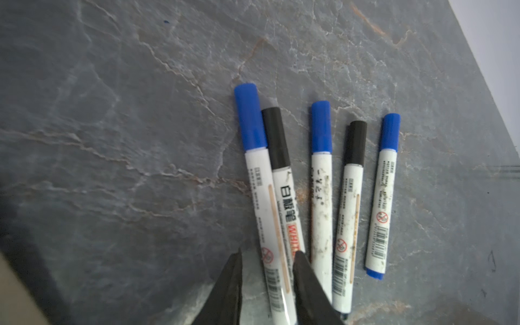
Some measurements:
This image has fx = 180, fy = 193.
In gripper coordinates, the vertical delta from the gripper's pointing axis to the blue-capped pen at x=254, y=174 is 0.035 m up.
The end-effector-frame vertical offset from the gripper line to the black-capped pen at x=281, y=180 comes out to 0.028 m up.
The range from the camera to the black-capped pen at x=281, y=180 is 0.110 m.
The depth of the blue-capped pen at x=254, y=174 is 0.102 m.
The sideways correction needed to align the end effector with the black-capped pen at x=281, y=180 is 0.012 m right.
